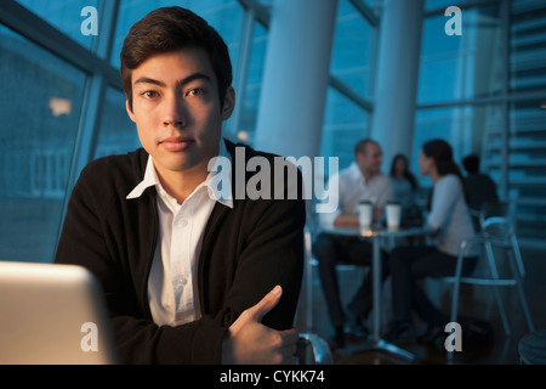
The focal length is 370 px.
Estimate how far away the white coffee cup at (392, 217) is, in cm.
237.5
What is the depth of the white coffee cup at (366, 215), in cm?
237.1
